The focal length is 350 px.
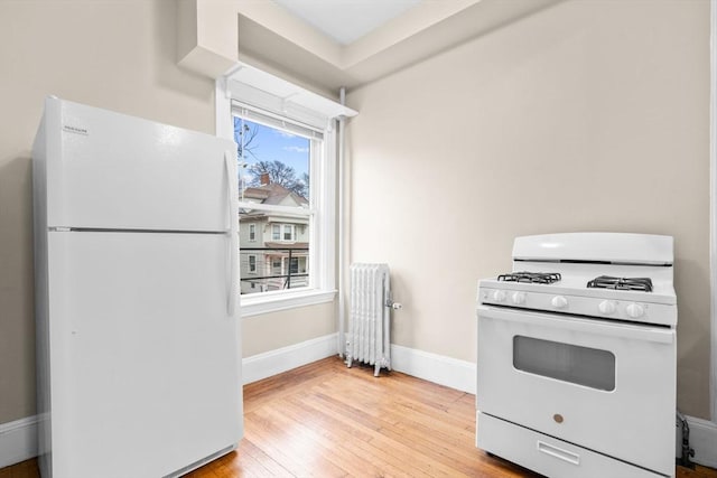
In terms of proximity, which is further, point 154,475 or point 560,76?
point 560,76

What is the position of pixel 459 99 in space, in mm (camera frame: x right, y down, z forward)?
(736, -1017, 2551)

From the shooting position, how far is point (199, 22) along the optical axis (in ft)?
6.75

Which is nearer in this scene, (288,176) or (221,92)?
(221,92)

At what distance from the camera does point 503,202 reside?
2.34 metres

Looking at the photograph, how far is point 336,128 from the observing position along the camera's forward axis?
3332 mm

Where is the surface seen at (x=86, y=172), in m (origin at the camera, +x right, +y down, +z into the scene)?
(-1.02, -0.25, 1.32)

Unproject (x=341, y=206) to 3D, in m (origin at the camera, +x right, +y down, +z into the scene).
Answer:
(-0.16, -0.30, 3.27)

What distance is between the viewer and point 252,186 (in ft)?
9.27

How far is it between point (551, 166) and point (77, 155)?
2.39 meters

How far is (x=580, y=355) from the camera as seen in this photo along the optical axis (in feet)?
4.94

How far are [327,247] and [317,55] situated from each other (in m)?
1.60

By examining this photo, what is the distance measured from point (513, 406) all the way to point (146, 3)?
302 centimetres

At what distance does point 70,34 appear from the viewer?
6.11 ft

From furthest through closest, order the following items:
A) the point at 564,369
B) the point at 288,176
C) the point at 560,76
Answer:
the point at 288,176 → the point at 560,76 → the point at 564,369

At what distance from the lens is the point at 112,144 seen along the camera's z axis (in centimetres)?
138

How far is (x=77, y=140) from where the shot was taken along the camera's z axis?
1.30m

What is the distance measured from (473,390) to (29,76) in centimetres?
313

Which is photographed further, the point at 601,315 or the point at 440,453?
the point at 440,453

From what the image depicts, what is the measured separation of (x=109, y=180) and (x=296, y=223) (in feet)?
6.03

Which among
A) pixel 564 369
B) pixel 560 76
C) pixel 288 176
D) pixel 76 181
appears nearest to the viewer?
pixel 76 181

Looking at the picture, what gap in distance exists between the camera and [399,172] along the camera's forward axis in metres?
2.90

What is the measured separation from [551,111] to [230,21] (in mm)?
2048
